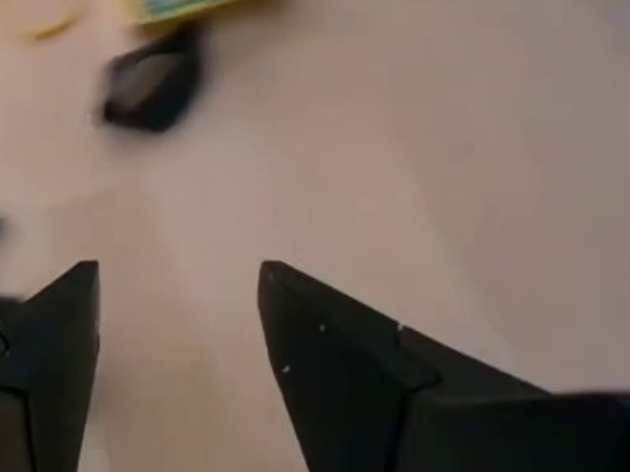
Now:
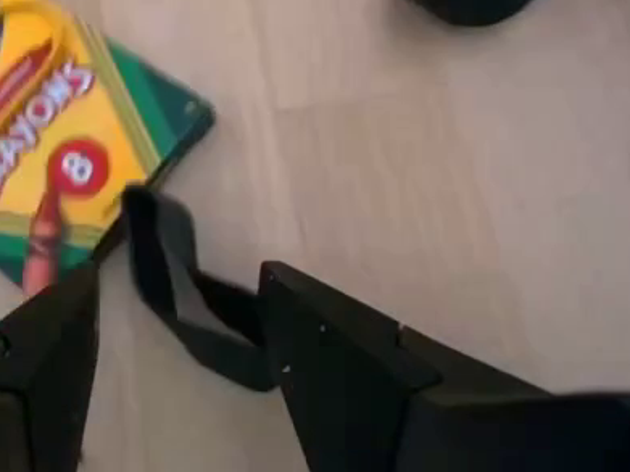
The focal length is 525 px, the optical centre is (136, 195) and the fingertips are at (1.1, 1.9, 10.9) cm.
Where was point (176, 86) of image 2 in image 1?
out of view
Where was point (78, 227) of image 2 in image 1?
out of view
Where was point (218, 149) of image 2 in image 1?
[5, 245]
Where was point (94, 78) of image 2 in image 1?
out of view
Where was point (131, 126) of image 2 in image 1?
out of view
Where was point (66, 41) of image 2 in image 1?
out of view
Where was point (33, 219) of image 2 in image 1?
out of view
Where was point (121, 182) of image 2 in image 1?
out of view
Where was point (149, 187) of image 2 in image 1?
out of view
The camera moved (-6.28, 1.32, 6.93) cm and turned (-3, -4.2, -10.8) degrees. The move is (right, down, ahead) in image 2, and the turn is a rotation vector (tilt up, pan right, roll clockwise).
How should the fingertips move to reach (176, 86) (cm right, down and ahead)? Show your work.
In image 1: out of view, so can't triangulate
Depth by eye: about 14.8 cm
Right of the camera = (x - centre x) * depth / focal length = (176 - 136) * 14.8 / 525 = 1.1 cm
Down from the camera = (y - centre y) * depth / focal length = (86 - 195) * 14.8 / 525 = -3.1 cm
Offset = (right, down, depth) - fingertips = (1.1, -3.1, 14.8) - (1.1, 1.9, 10.9) = (0.0, -5.0, 3.9) cm
Would closing now pinch that exact spot? no
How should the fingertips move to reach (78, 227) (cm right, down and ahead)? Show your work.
In image 1: out of view, so can't triangulate
Depth by eye: about 13.9 cm
Right of the camera = (x - centre x) * depth / focal length = (78 - 136) * 13.9 / 525 = -1.5 cm
Down from the camera = (y - centre y) * depth / focal length = (227 - 195) * 13.9 / 525 = 0.8 cm
Offset = (right, down, depth) - fingertips = (-1.5, 0.8, 13.9) - (1.1, 1.9, 10.9) = (-2.6, -1.1, 3.0) cm
Would closing now pinch that exact spot? no
